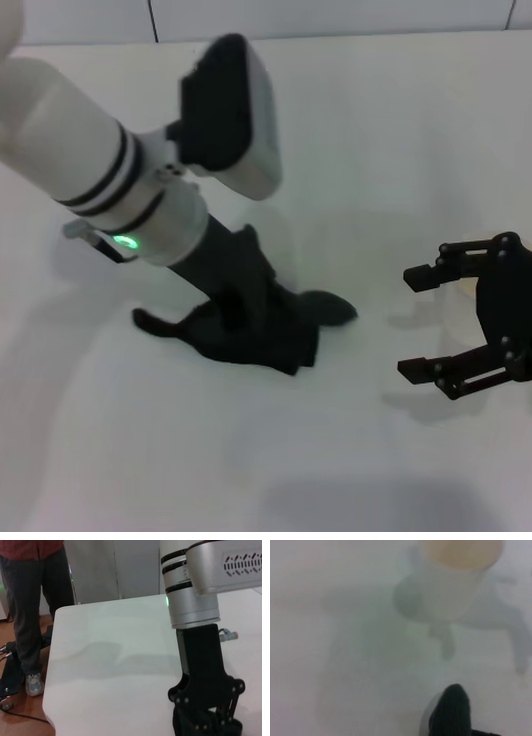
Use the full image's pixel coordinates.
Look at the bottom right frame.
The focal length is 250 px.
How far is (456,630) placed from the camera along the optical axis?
0.265 m

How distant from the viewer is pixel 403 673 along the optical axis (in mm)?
241

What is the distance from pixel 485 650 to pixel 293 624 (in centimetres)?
20.3

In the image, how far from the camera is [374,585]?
296 millimetres

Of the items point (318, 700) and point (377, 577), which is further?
point (377, 577)

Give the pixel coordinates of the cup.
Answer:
(456, 576)

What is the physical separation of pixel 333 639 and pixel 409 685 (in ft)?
0.303

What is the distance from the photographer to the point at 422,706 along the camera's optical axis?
224 millimetres

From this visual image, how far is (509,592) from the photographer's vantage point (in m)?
0.291

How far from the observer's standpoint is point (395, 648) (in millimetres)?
254

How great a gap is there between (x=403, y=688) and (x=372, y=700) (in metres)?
0.030

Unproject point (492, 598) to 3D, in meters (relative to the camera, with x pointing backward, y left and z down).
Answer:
(-0.286, -0.107, -0.047)

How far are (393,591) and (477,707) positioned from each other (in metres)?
0.155

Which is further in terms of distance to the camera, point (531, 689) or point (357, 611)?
point (357, 611)

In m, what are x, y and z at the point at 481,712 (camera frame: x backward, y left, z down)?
(-0.222, -0.073, 0.065)

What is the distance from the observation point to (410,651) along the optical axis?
252 millimetres

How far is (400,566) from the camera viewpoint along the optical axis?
1.025ft

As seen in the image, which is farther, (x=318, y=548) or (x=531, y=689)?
(x=318, y=548)
